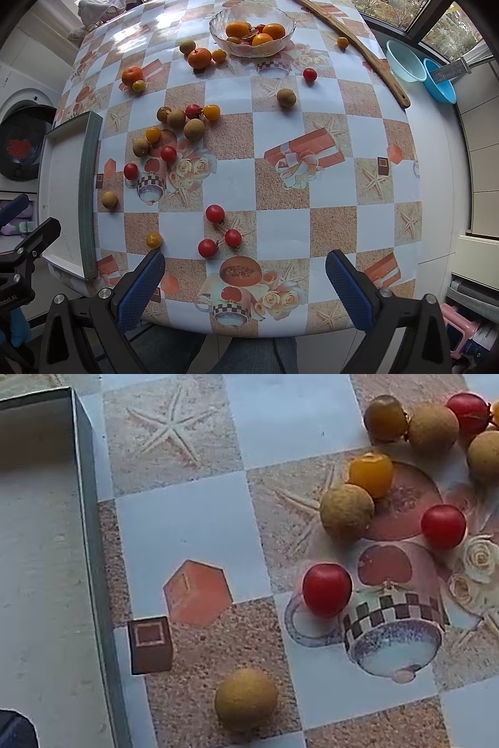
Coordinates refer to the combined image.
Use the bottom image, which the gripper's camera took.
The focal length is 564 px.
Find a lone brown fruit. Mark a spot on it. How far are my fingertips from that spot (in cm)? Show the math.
Where the fingertips would meet: at (267, 700), depth ≈ 13.1 cm
Lone brown fruit: at (246, 700), depth ≈ 23.0 cm
Forward = object depth - fingertip depth = 23.0 - 13.1 = 9.9 cm
Right of the fingertips ≈ -0.9 cm
Down from the fingertips ≈ 2.6 cm
Total distance = √(forward² + right² + down²) = √(9.9² + (-0.9)² + 2.6²) = 10.3 cm
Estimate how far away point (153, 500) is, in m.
0.274
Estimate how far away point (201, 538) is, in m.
0.269
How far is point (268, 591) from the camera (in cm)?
26.3
